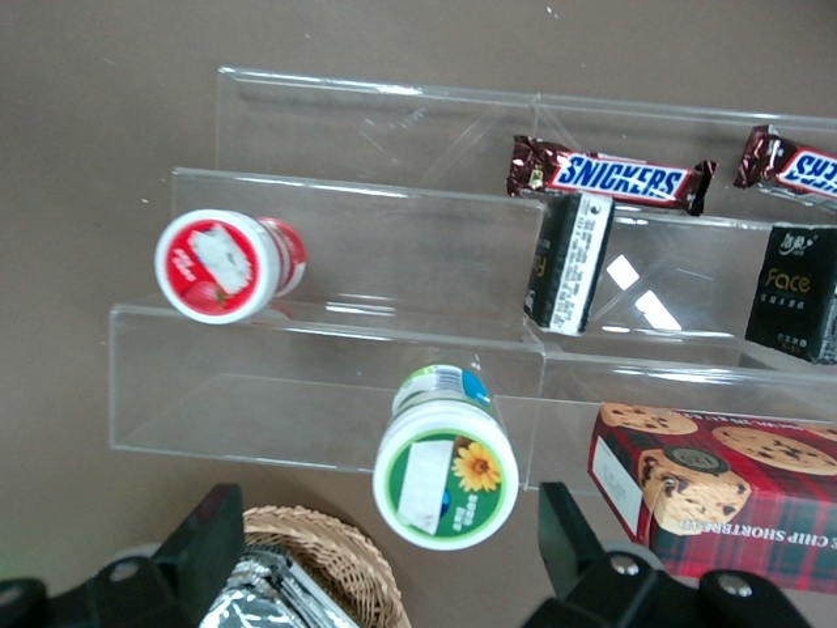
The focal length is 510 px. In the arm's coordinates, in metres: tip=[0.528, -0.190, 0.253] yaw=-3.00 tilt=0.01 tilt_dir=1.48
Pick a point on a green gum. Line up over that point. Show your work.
Green gum: pixel (445, 469)
Where the gripper would land: (398, 449)
Error right in the picture ≈ 0.016 m
Error up in the picture ≈ -0.007 m
Picture right, in the arm's axes = (cos(yaw), sin(yaw)) = (cos(-3.00), sin(-3.00)) = (-0.990, -0.141)
Picture up, in the arm's axes = (-sin(yaw), cos(yaw)) = (0.141, -0.990)
Move = error right × picture right + error up × picture up = 0.016 × (-0.990, -0.141) + (-0.007) × (0.141, -0.990) = (-0.017, 0.005) m
Target = tip + move = (0.528, -0.190) + (-0.017, 0.005) = (0.511, -0.185) m
Length of the move = √((-0.017)² + 0.005²) = 0.018 m
Already lined up (within 0.02 m)? 0.018 < 0.02, so yes
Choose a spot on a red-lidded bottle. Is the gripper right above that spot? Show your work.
Red-lidded bottle: pixel (225, 266)
Where the gripper would land: (398, 449)
Error right in the picture ≈ -0.085 m
Error up in the picture ≈ 0.066 m
Picture right, in the arm's axes = (cos(yaw), sin(yaw)) = (cos(-3.00), sin(-3.00)) = (-0.990, -0.141)
Picture up, in the arm's axes = (-sin(yaw), cos(yaw)) = (0.141, -0.990)
Move = error right × picture right + error up × picture up = -0.085 × (-0.990, -0.141) + 0.066 × (0.141, -0.990) = (0.093, -0.053) m
Target = tip + move = (0.528, -0.190) + (0.093, -0.053) = (0.621, -0.243) m
Length of the move = √(0.093² + (-0.053)²) = 0.107 m
Lined up (within 0.02 m)? 0.107 ≥ 0.02, so no
